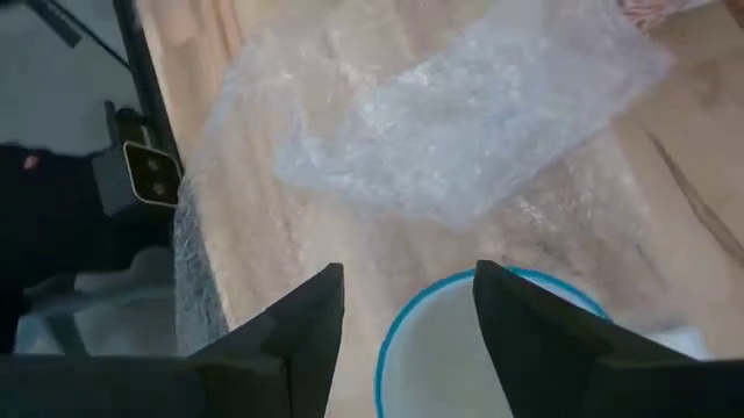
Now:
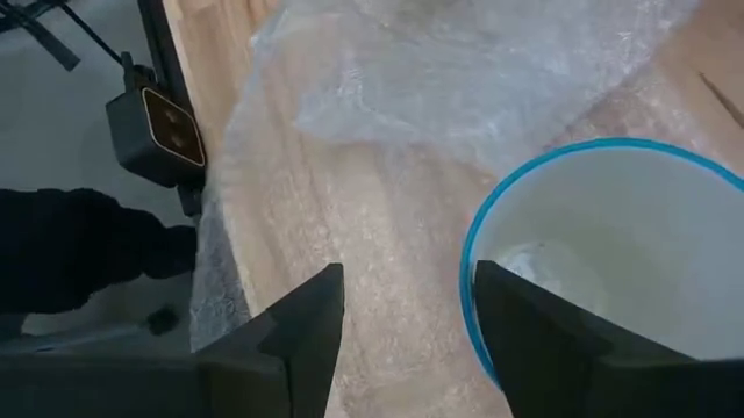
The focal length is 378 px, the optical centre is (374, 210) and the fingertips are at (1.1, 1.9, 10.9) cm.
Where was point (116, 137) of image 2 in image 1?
[103, 190]
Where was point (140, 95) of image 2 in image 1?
[121, 151]
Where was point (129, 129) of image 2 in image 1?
[113, 184]
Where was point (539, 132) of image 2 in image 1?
[494, 192]
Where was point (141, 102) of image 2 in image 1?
[123, 158]
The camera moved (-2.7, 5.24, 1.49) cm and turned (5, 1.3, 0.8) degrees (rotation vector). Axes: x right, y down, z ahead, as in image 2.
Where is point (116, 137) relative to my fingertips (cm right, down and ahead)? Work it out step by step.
In image 1: (103, 190)
Lens distortion: small
Without the rotation = (103, 190) rotated by (-5, -1.3, -0.8) degrees = (90, 227)
Disparity in y = 227 - 137 = 90 px
Pixels from centre = 227 - 210 = 17 px
Depth = (focal length · move down - pixels from centre · move ahead) / disparity = (378 · 5.24 - 17 · 1.49) / 90 = (1980.72 - 25.33) / 90 = 1955.39 / 90 = 21.7 cm
Right of the camera ≈ -15.0 cm
Down from the camera ≈ -4.2 cm
From the fingertips = (right, down, depth) - fingertips = (-15.0, -4.2, 21.7) - (1.1, 1.9, 10.9) = (-16.1, -6.1, 10.8) cm
Between the fingers? no
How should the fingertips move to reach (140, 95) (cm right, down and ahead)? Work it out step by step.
In image 1: (121, 151)
Lens distortion: small
Without the rotation = (121, 151) rotated by (-5, -1.3, -0.8) degrees = (110, 187)
Disparity in y = 187 - 95 = 92 px
Pixels from centre = 187 - 210 = -23 px
Depth = (focal length · move down - pixels from centre · move ahead) / disparity = (378 · 5.24 - (-23) · 1.49) / 92 = (1980.72 - (-34.27)) / 92 = 2014.99 / 92 = 21.9 cm
Right of the camera ≈ -13.8 cm
Down from the camera ≈ -6.7 cm
From the fingertips = (right, down, depth) - fingertips = (-13.8, -6.7, 21.9) - (1.1, 1.9, 10.9) = (-14.9, -8.6, 11.0) cm
Between the fingers? no
